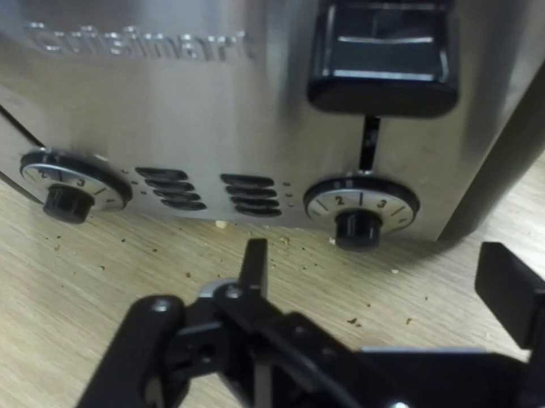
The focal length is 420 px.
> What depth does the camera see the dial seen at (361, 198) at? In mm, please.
168 millimetres.
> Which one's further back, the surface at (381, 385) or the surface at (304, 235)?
The surface at (304, 235).
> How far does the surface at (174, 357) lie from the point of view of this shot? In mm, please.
109 millimetres.
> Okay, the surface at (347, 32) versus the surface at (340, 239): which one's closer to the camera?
The surface at (347, 32).
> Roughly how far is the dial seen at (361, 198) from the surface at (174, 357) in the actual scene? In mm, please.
95 millimetres.
